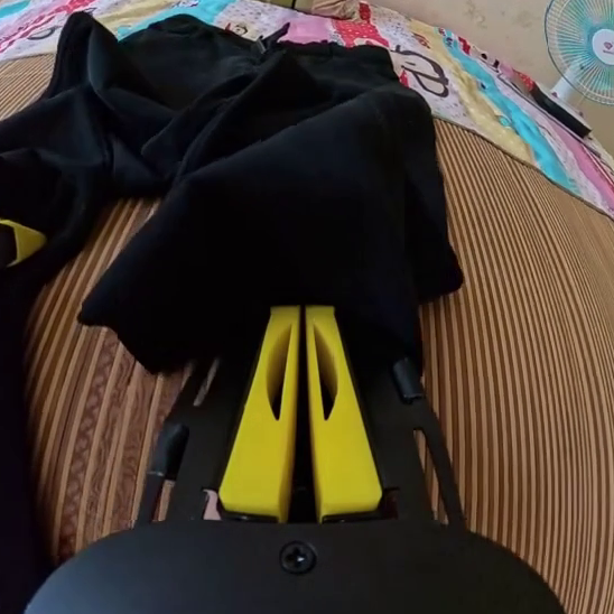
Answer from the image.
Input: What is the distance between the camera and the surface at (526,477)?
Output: 17.1 cm.
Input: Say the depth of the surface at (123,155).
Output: 20.6 cm.
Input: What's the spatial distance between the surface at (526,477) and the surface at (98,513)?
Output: 26.4 cm.
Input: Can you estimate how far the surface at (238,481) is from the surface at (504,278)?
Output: 28.6 cm.
